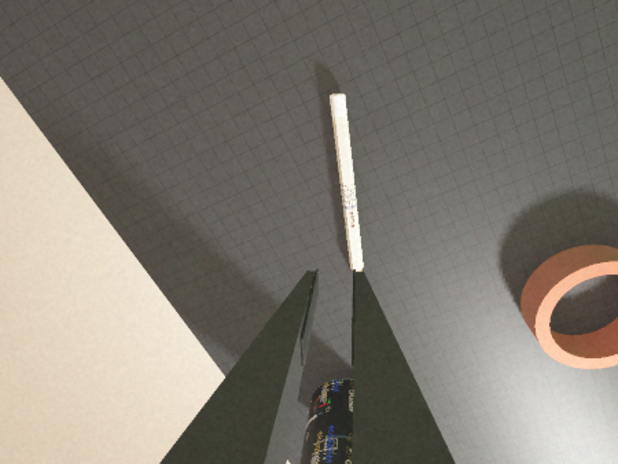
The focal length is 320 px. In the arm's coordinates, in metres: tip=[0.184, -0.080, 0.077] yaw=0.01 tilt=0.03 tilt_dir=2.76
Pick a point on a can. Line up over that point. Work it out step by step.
Can: at (327, 453)
Spot straight below the gripper: (347, 207)
Gap right in the picture ≈ -0.013 m
Gap up in the picture ≈ -0.171 m
Picture right, in the arm's axes = (cos(yaw), sin(yaw)) = (cos(0.01), sin(0.01)) = (1.000, 0.010)
Picture up, in the arm's axes = (-sin(yaw), cos(yaw)) = (-0.010, 1.000)
Move = gap right × picture right + gap up × picture up = -0.013 × (1.000, 0.010) + (-0.171) × (-0.010, 1.000) = (-0.011, -0.171) m
Goal = tip + move = (0.184, -0.080) + (-0.011, -0.171) = (0.173, -0.251) m
Distance to move = √((-0.011)² + (-0.171)²) = 0.171 m
Lined up before the move (within 0.02 m)? 0.171 ≥ 0.02, so no
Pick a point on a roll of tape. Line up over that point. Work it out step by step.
Roll of tape: at (615, 335)
Spot straight below the gripper: (347, 207)
Gap right in the picture ≈ 0.216 m
Gap up in the picture ≈ -0.107 m
Picture right, in the arm's axes = (cos(yaw), sin(yaw)) = (cos(0.01), sin(0.01)) = (1.000, 0.010)
Picture up, in the arm's axes = (-sin(yaw), cos(yaw)) = (-0.010, 1.000)
Move = gap right × picture right + gap up × picture up = 0.216 × (1.000, 0.010) + (-0.107) × (-0.010, 1.000) = (0.217, -0.105) m
Goal = tip + move = (0.184, -0.080) + (0.217, -0.105) = (0.401, -0.185) m
Distance to move = √(0.217² + (-0.105)²) = 0.241 m
Lined up before the move (within 0.02 m)? 0.241 ≥ 0.02, so no
